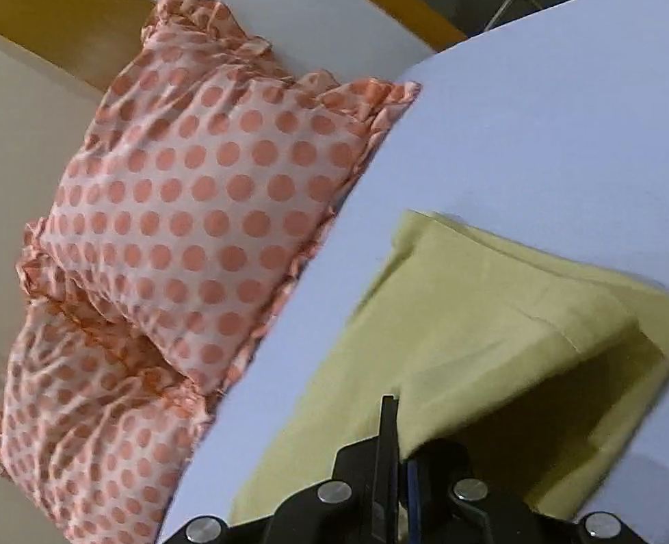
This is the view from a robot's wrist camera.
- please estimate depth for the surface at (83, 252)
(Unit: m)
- 0.487 metres
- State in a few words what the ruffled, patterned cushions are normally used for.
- Resting your head on
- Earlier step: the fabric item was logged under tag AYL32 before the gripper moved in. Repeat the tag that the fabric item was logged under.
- The fabric item was logged under tag AYL32.
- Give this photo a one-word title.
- Bedding
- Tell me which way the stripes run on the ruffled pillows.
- The ruffled pillows have polka dots, not stripes.
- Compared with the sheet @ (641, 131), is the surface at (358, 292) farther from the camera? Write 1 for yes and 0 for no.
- 1
